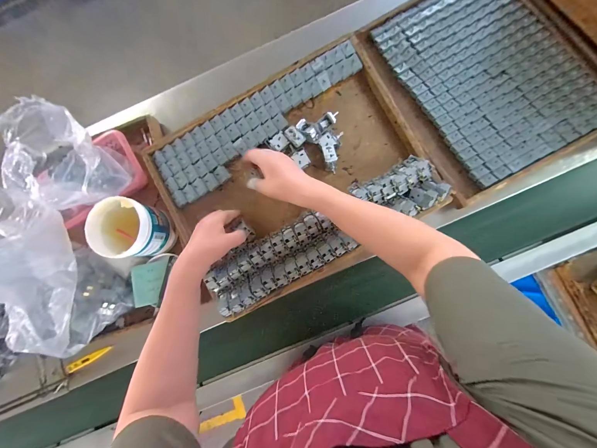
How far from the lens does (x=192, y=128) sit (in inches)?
20.87

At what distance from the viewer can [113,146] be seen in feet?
2.106

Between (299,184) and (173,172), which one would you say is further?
(173,172)

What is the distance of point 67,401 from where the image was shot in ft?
5.388

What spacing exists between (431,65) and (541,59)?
24.1 centimetres

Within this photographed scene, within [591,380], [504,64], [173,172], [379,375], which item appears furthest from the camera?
[504,64]

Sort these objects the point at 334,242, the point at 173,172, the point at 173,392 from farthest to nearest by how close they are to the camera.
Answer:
the point at 173,172, the point at 334,242, the point at 173,392

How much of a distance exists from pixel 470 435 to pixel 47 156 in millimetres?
888

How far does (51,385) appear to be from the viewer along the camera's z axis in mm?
608

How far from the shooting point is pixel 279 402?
0.937 ft

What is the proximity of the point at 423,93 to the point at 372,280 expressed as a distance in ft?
1.480

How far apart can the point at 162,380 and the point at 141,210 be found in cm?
31.7

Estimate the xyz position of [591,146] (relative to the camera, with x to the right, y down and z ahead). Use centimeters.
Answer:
(64.9, -17.2, 56.5)

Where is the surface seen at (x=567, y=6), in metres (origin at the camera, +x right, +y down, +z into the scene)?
(0.606, -0.489, 0.573)

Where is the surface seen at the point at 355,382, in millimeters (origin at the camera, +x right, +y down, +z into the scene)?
(58, 161, 258)

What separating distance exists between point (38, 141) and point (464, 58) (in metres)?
1.019

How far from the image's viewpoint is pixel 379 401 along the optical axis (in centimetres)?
22.4

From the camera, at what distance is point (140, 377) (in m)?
0.341

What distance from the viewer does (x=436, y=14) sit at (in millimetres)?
624

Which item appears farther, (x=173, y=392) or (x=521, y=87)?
(x=521, y=87)

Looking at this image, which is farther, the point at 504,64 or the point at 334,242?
the point at 504,64

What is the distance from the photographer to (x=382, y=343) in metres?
0.306

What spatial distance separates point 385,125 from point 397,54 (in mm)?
227
